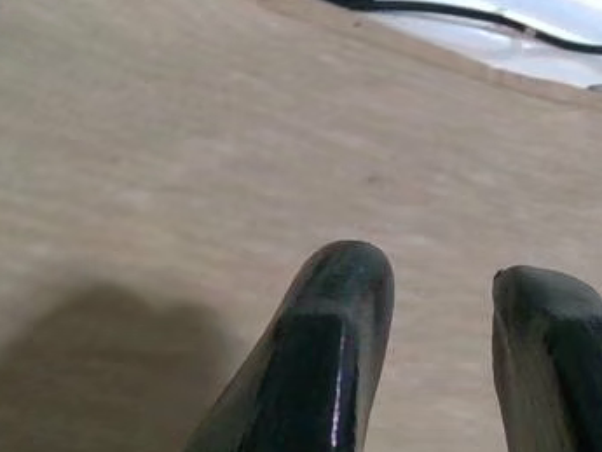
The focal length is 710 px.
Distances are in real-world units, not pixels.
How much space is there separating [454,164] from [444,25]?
166mm

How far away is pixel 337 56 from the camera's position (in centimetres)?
32.5

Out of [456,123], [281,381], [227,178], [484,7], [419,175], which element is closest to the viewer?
[281,381]

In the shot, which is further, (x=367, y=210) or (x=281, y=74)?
(x=281, y=74)

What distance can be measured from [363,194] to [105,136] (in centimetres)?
8.5

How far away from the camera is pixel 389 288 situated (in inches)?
4.09

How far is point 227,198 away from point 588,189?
0.529 ft

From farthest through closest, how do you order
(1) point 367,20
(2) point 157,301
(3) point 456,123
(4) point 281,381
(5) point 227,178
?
(1) point 367,20, (3) point 456,123, (5) point 227,178, (2) point 157,301, (4) point 281,381

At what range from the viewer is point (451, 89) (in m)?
0.336

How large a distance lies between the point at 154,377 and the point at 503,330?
0.296ft

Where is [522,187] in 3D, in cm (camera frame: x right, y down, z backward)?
(8.9, -1.5, -27.8)

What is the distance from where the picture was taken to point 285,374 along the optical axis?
0.070m

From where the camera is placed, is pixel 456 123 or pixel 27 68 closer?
pixel 27 68

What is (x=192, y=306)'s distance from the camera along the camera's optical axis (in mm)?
180

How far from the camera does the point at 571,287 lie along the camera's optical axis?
0.283ft

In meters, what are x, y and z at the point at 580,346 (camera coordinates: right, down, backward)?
(0.028, 0.012, -0.070)

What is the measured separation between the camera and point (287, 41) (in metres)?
0.320

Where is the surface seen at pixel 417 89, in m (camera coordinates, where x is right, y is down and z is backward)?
(0.054, -0.063, -0.325)

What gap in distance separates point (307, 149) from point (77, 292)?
107mm

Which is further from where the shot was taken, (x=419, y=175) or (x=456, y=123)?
(x=456, y=123)

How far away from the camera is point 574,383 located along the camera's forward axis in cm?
6.7

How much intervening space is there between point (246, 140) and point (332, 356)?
0.601ft

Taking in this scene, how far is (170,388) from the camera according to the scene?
0.158 metres
